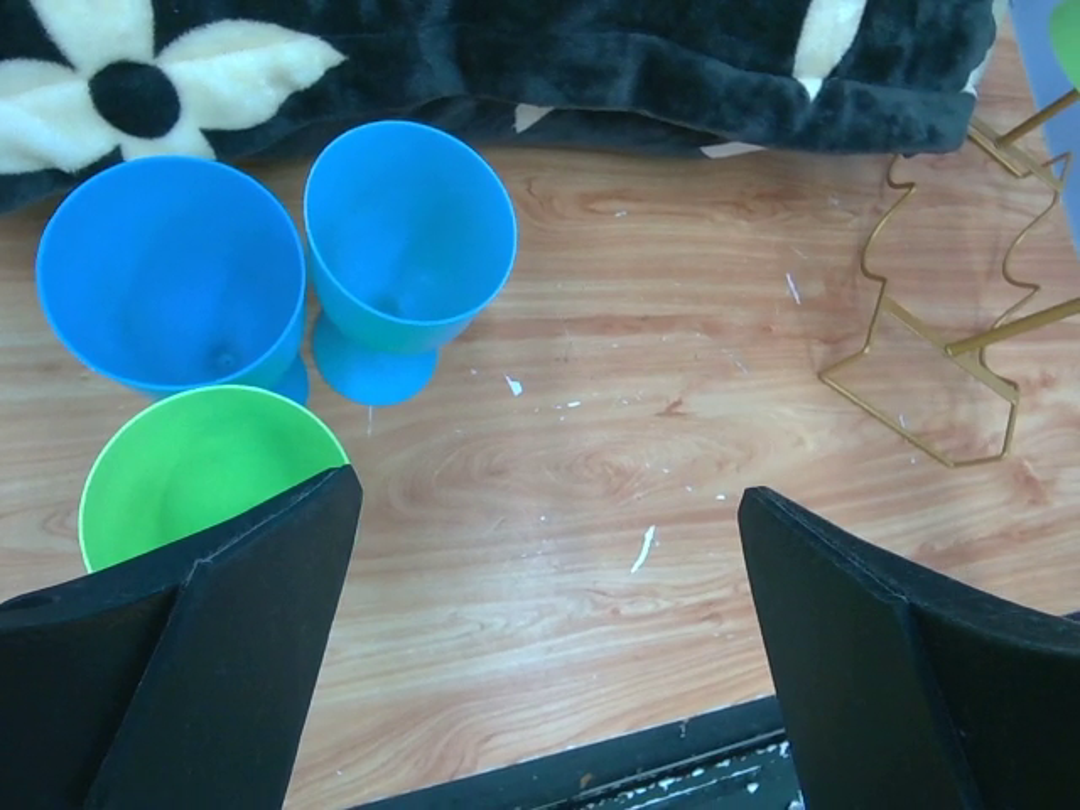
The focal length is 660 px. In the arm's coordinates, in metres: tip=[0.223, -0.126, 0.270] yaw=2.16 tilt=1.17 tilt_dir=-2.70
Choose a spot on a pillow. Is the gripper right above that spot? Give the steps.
Pillow: pixel (107, 80)
Spot straight below the gripper: (404, 554)
Error right in the image ≈ -0.147 m
Error up in the image ≈ 0.168 m
Image right, in the arm's axes = (cos(yaw), sin(yaw)) = (cos(2.16), sin(2.16)) = (-0.556, 0.831)
Image up, in the arm's axes = (-sin(yaw), cos(yaw)) = (-0.831, -0.556)
Move = error right × image right + error up × image up = -0.147 × (-0.556, 0.831) + 0.168 × (-0.831, -0.556) = (-0.058, -0.216) m
Target = tip + move = (0.223, -0.126) + (-0.058, -0.216) = (0.165, -0.342) m
Distance to move = √((-0.058)² + (-0.216)²) = 0.224 m
Lined up (within 0.02 m)? 0.224 ≥ 0.02, so no
